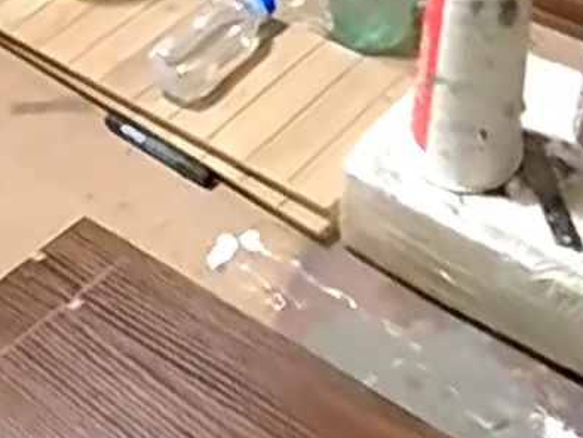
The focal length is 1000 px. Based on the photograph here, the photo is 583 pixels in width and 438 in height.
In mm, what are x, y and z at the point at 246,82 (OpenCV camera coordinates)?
(-42, -128, 930)

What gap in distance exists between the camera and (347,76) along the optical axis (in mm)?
923

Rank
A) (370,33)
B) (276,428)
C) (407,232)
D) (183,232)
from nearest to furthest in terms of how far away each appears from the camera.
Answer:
(276,428) → (407,232) → (183,232) → (370,33)

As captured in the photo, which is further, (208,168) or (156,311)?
(208,168)

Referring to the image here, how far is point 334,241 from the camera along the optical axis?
82.8 centimetres

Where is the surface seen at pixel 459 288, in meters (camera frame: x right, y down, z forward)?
(0.126, 0.052, 0.759)

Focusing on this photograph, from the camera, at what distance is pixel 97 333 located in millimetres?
659

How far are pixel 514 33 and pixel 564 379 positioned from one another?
0.864 feet

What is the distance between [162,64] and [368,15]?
0.226 metres

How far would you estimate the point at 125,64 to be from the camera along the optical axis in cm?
95.6

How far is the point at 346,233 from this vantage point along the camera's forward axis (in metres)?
0.808

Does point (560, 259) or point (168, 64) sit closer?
point (560, 259)

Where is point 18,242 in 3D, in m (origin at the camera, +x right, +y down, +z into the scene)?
(-0.238, 0.021, 0.868)

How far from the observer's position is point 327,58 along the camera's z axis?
939 mm

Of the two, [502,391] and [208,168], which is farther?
[208,168]

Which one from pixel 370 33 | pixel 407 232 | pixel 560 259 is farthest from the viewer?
pixel 370 33

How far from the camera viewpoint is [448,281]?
762 millimetres

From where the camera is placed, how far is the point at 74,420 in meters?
0.603

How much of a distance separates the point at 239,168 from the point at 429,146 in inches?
8.40

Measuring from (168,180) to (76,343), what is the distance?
269 millimetres

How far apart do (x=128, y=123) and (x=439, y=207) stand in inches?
13.05

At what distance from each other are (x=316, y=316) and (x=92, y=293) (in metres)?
0.185

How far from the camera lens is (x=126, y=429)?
1.982 ft
